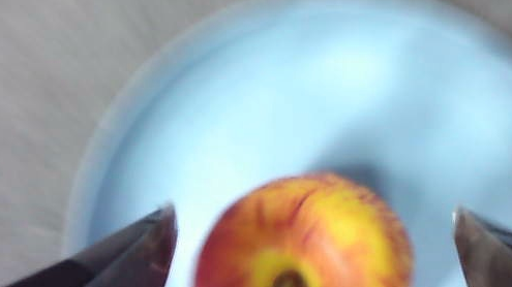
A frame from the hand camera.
[request] Quick one: in the hand's frame, is the blue plate at pixel (x=382, y=87) up or down from the tool line, and how far?
[reply] Up by 1.8cm
[request] What advance is still needed to bring the fingertips level with the blue plate at pixel (x=382, y=87)?
[reply] 7.0cm
[request] What vertical correction in the tool frame aligns the tool tip with the apple at pixel (x=305, y=260)?
[reply] Down by 0.7cm
[request] Checking alignment with the blue plate at pixel (x=382, y=87): does the arm go left or right?
[reply] Right
[request] Q: lateral offset of the apple at pixel (x=305, y=260) from the end effector's fingertips.
[reply] Left by 0.3cm
